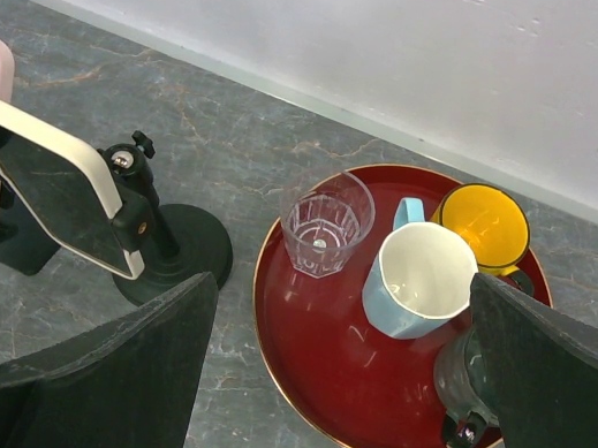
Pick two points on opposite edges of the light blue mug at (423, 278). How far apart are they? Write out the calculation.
True size ≈ 10.4 cm
Edges: (396, 337), (446, 230)
Size in the image = √((446 − 396)² + (337 − 230)²) = 118 px
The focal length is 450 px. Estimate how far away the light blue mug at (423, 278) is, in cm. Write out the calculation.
Distance from the camera = focal length × true size / size in the image = 450 × 10.4 / 118 = 39.7 cm
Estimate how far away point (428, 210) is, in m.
0.512
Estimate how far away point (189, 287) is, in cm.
12.9
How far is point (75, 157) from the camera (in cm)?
21.3
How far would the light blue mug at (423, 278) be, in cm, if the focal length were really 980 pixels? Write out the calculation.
Distance from the camera = focal length × true size / size in the image = 980 × 10.4 / 118 = 86.4 cm
